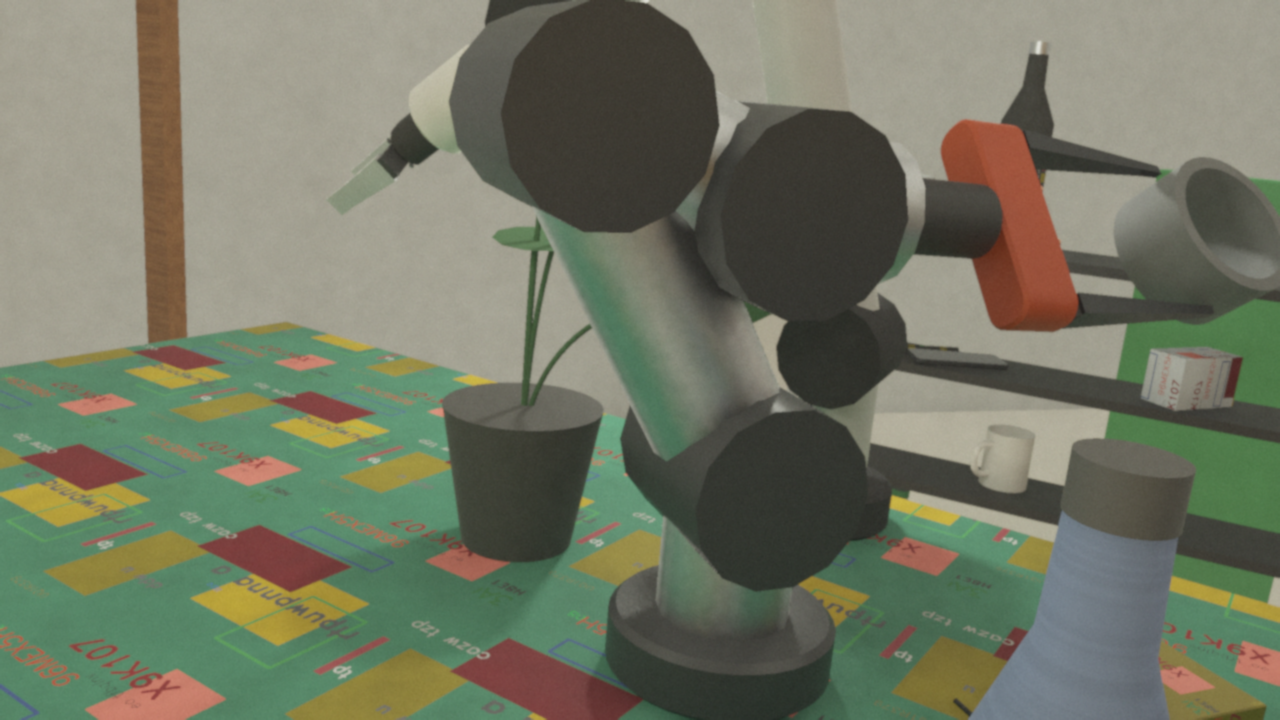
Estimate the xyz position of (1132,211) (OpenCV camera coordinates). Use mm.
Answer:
(305, -92, 657)

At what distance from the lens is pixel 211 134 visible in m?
3.118

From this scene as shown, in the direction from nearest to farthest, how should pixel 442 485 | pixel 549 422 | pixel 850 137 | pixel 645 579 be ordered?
pixel 850 137, pixel 645 579, pixel 549 422, pixel 442 485

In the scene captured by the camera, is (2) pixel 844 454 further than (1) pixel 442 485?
No

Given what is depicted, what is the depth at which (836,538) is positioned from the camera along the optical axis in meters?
0.546

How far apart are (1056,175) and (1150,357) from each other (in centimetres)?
276.4

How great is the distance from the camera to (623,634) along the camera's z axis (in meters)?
0.566

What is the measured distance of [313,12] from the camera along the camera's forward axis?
3115 mm

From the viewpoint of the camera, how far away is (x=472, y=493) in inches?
27.48

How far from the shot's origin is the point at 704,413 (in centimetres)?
51.9

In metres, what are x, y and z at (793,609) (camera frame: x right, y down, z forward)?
(0.087, 0.142, 0.601)

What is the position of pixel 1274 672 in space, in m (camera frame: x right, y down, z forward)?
(0.387, 0.191, 0.647)

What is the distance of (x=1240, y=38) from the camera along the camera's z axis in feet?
13.595

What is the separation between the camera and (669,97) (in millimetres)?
451

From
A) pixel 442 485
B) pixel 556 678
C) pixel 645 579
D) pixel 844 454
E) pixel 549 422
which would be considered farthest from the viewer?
pixel 442 485

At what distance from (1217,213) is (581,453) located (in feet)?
1.438

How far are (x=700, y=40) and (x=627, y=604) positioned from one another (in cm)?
314.0

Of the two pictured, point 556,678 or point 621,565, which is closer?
point 556,678

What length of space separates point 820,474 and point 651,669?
0.442 ft

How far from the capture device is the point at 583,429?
0.691 meters

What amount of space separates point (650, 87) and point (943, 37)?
362.5 cm

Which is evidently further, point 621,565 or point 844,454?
point 621,565

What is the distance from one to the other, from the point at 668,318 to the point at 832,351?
0.949 ft
